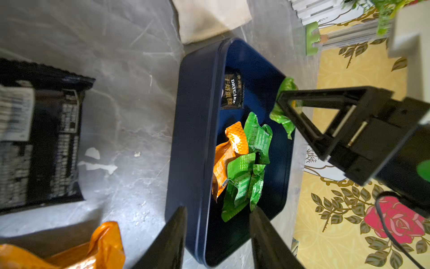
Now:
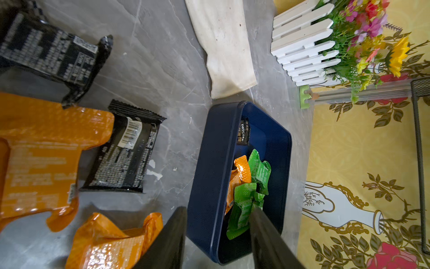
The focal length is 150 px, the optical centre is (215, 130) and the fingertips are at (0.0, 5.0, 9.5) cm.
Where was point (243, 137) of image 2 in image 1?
[234, 97]
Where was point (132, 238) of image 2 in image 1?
[73, 265]
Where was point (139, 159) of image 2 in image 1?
[52, 153]
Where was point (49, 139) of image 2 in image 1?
out of view
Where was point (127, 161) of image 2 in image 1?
[22, 163]
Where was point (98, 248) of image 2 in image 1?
out of view
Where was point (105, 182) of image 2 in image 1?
out of view
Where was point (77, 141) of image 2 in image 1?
out of view
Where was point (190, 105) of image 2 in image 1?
[145, 56]
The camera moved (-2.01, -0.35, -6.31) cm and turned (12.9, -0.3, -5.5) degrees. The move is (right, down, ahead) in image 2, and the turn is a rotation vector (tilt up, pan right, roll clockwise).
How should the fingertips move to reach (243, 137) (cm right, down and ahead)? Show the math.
In image 1: (234, 97)
Lens distortion: small
Corrected for the turn = (234, 97) rotated by (-12.9, 0.3, 5.5) degrees = (236, 133)
Shift in x = 236 - 243 = -7 px, too small to triangulate
Depth by eye ≈ 24.8 cm
Right of the camera ≈ 4.5 cm
Down from the camera ≈ 1.0 cm
From the fingertips = (right, down, depth) - fingertips = (4.5, 1.0, 24.8) - (0.0, 5.0, 9.5) = (4.5, -4.0, 15.3) cm
Is that point where the fingertips would close? no
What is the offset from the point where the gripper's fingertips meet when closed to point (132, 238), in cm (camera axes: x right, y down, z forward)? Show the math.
In image 1: (73, 265)
Lens distortion: small
Corrected for the turn = (73, 265) rotated by (-12.9, 0.3, 5.5) degrees = (19, 321)
Shift in x = 19 - 132 = -113 px
Pixels from centre = 19 - 215 = -196 px
Depth = (focal length × move right - pixels from centre × move ahead) / shift = (150 × (-2.01) - (-196) × (-6.31)) / (-113) = (-301.5 - 1236.76) / (-113) = -1538.26 / (-113) = 13.6 cm
Right of the camera ≈ -7.5 cm
Down from the camera ≈ 9.2 cm
From the fingertips = (right, down, depth) - fingertips = (-7.5, 9.2, 13.6) - (0.0, 5.0, 9.5) = (-7.5, 4.2, 4.1) cm
Is that point where the fingertips would close? no
